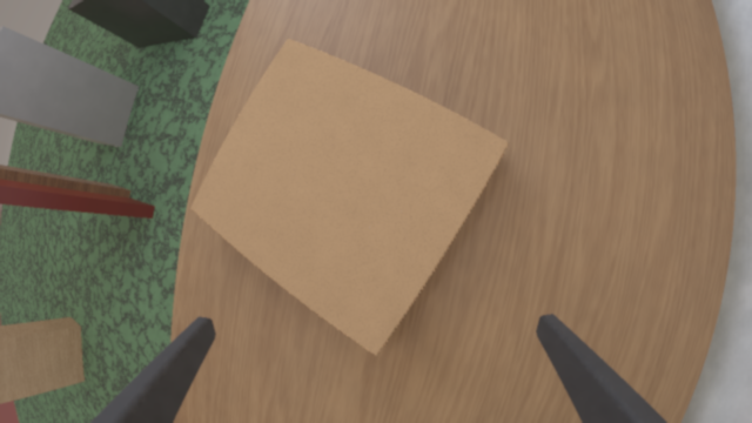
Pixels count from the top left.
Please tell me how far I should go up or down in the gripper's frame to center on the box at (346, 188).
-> up 0.5 centimetres
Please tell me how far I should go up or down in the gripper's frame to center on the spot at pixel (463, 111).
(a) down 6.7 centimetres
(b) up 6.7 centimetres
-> b
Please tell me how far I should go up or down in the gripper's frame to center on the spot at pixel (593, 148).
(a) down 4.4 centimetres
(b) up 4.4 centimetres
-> b
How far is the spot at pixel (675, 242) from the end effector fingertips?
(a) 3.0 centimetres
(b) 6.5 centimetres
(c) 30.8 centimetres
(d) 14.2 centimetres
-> c
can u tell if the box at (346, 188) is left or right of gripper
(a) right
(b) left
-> b
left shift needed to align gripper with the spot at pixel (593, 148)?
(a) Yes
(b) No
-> b
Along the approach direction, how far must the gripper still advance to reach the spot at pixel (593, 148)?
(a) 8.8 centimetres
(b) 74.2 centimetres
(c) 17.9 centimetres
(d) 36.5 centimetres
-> c
